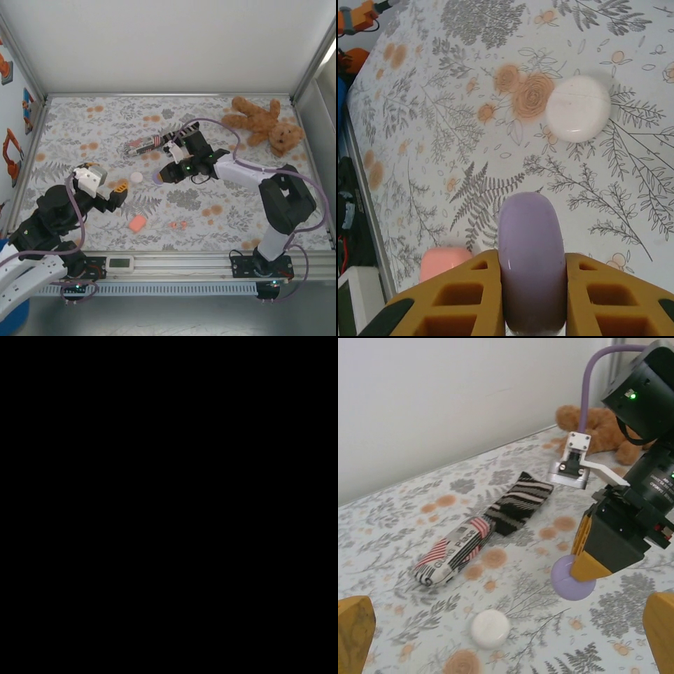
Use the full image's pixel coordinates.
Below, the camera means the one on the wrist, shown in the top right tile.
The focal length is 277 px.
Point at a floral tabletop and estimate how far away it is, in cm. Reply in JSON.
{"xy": [673, 196], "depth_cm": 16.5}
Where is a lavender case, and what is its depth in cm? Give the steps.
Pixel: (526, 231)
Edge pixels: (500, 265), (564, 258)
Apparent size = √((564 − 500)² + (265 − 258)²) = 64 px
Actual size ≈ 1.9 cm
Depth = focal length × actual size ÷ apparent size = 277 × 1.9 ÷ 64 = 8.2 cm
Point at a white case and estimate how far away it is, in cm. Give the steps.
Pixel: (578, 108)
Edge pixels: (578, 76), (578, 142)
Apparent size = 142 − 76 = 66 px
Actual size ≈ 4.8 cm
Depth = focal length × actual size ÷ apparent size = 277 × 4.8 ÷ 66 = 20.1 cm
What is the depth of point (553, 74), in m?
0.235
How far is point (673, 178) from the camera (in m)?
0.166
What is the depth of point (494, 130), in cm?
26.3
